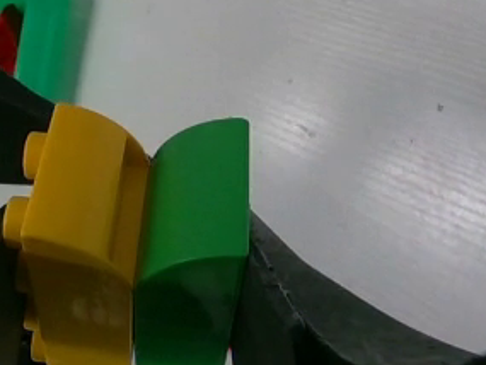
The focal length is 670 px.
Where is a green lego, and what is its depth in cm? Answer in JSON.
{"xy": [198, 186], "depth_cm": 12.1}
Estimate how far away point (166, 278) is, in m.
0.12
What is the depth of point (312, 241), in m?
0.40
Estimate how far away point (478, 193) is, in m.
0.33
